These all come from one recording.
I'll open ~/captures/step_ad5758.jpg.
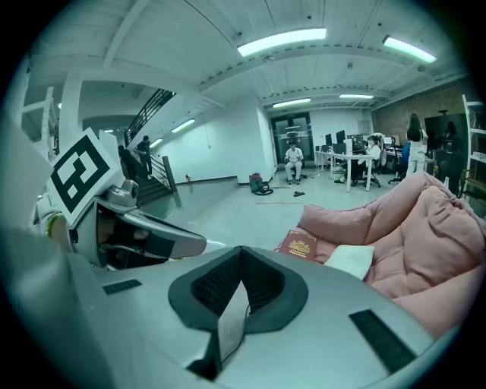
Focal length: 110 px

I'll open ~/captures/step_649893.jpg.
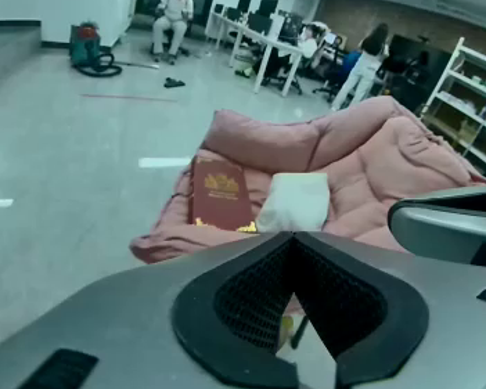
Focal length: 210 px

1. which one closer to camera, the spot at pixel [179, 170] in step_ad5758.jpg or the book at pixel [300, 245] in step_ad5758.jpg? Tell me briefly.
The book at pixel [300, 245] in step_ad5758.jpg is the nearer one.
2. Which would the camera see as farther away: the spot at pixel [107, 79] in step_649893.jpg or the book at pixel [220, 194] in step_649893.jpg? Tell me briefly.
Looks like the spot at pixel [107, 79] in step_649893.jpg.
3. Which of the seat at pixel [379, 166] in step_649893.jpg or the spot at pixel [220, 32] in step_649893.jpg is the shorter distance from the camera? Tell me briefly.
The seat at pixel [379, 166] in step_649893.jpg is closest.
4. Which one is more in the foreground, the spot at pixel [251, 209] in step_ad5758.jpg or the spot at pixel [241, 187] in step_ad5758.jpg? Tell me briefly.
The spot at pixel [251, 209] in step_ad5758.jpg sits closer.
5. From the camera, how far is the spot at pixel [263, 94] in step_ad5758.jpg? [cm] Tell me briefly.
About 288 cm.
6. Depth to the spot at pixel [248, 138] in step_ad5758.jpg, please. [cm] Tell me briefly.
Roughly 319 cm.
